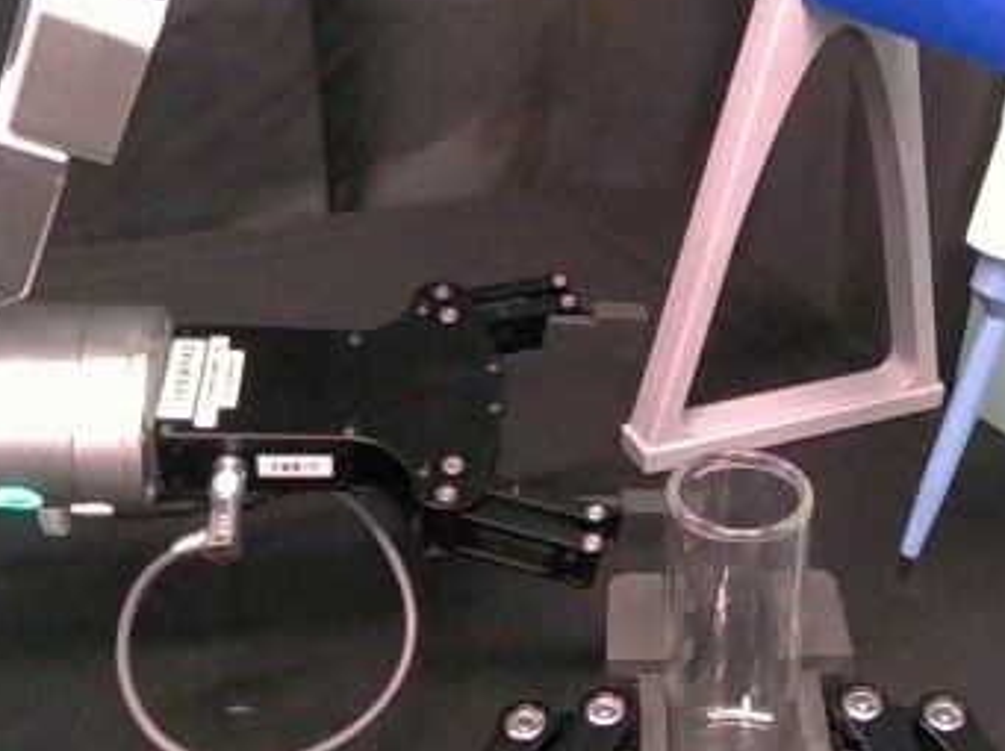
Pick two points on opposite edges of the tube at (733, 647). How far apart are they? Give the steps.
Actual size: about 1.6 cm
Endpoints: (670, 647), (800, 647)
Size in the image = 800 - 670 = 130 px
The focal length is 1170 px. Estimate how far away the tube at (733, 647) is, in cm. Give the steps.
Distance from the camera = focal length * actual size / size in the image = 1170 * 1.6 / 130 = 14.4 cm
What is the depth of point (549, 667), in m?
0.398
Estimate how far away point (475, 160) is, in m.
0.811
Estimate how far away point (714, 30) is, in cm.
81.6
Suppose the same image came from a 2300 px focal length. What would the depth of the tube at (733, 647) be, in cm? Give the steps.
Distance from the camera = focal length * actual size / size in the image = 2300 * 1.6 / 130 = 28.3 cm
